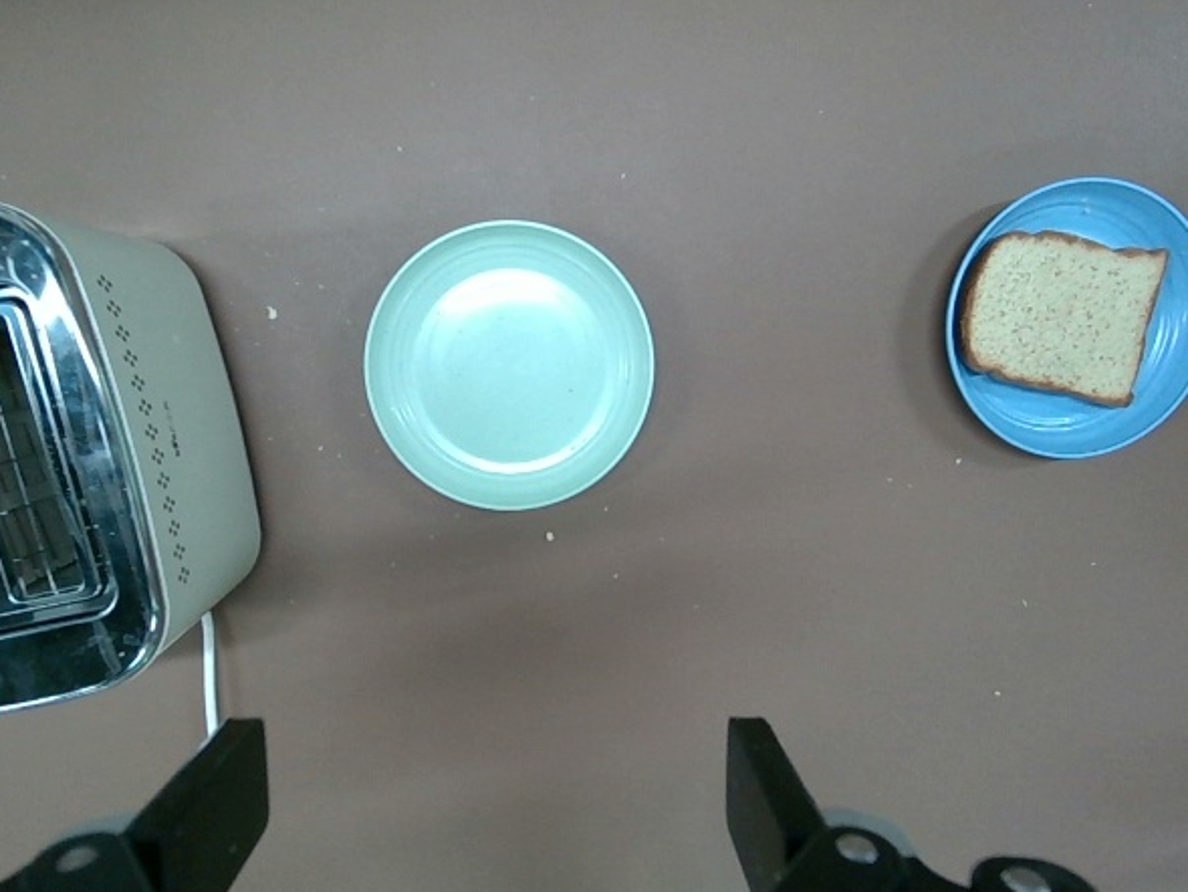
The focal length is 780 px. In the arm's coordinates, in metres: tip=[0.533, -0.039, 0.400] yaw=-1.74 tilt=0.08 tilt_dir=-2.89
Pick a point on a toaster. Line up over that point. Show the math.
Toaster: at (65, 374)
Going straight down, the gripper lands at: (516, 437)
Offset right in the image: about -0.213 m
Offset up in the image: about 0.063 m
Image right, in the arm's axes = (cos(yaw), sin(yaw)) = (cos(-1.74), sin(-1.74)) = (-0.168, -0.986)
Image up, in the arm's axes = (-sin(yaw), cos(yaw)) = (0.986, -0.168)
Move = offset right * image right + offset up * image up = -0.213 * (-0.168, -0.986) + 0.063 * (0.986, -0.168) = (0.098, 0.199) m
Target = tip + move = (0.533, -0.039) + (0.098, 0.199) = (0.631, 0.160) m
Distance to move = sqrt(0.098^2 + 0.199^2) = 0.222 m
Lined up before moving (within 0.02 m)? 0.222 >= 0.02, so no
